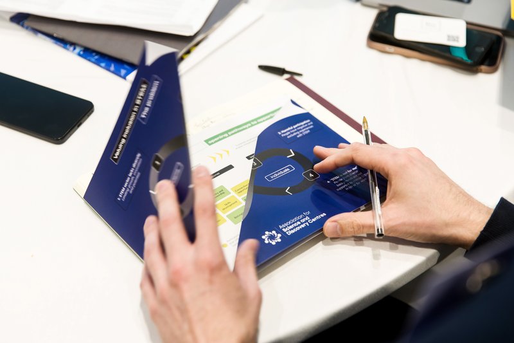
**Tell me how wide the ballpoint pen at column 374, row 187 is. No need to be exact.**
7 mm.

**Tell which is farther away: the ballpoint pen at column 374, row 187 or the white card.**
The white card.

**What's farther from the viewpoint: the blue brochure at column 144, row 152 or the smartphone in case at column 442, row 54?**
The smartphone in case.

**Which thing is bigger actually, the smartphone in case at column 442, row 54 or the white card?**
The smartphone in case.

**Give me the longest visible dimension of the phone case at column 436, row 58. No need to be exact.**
154 mm.

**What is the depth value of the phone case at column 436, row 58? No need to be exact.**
800 mm.

